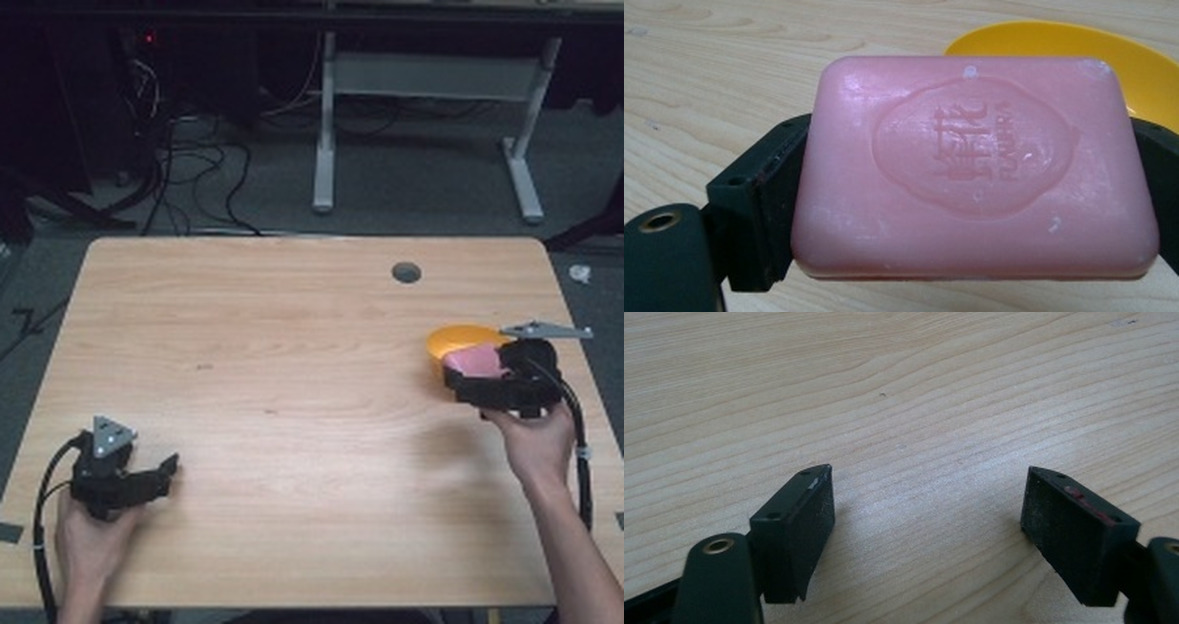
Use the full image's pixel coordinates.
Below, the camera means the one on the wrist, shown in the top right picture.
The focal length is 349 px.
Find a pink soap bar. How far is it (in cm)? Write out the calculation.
Pixel: (974, 168)
Edge pixels: (804, 167), (1139, 167)
Span in the image = 1139 - 804 = 335 px
True span: about 7.0 cm
Depth = focal length * true span / span in the image = 349 * 7.0 / 335 = 7.3 cm
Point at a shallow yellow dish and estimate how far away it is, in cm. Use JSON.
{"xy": [1151, 79], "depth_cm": 17.1}
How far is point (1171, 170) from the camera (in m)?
0.073
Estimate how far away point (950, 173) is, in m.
0.070
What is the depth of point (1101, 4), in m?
0.260
